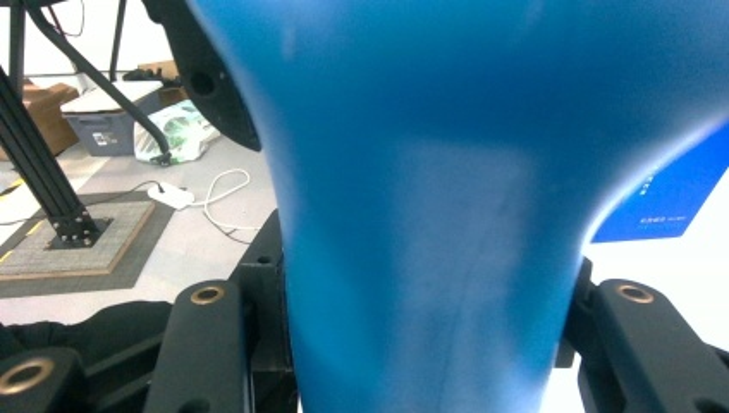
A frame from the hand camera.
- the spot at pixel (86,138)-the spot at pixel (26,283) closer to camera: The spot at pixel (26,283)
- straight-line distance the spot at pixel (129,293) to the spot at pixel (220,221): 0.53 m
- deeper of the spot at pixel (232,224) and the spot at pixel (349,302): The spot at pixel (232,224)
